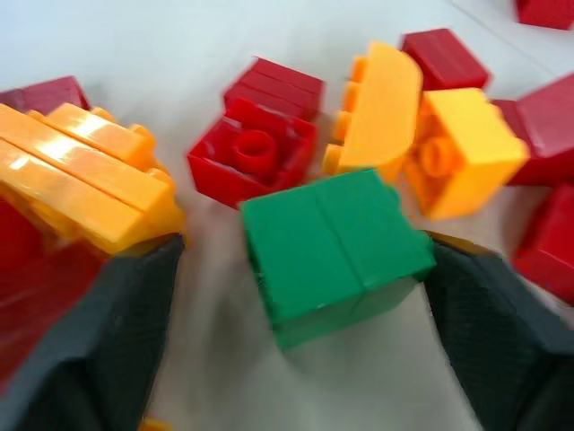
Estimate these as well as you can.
- How far is the green block located at x=334, y=255 from me, looking through this camera? Give it in cm.
- about 8 centimeters
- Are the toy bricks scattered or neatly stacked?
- Scattered loosely
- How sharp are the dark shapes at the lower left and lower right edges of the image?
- They are blurred and out of focus.
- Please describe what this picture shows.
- Red, yellow-orange and green toy building bricks lie scattered on a pale surface, with the dark, blurred fingers of a gripper on either side of a green brick.
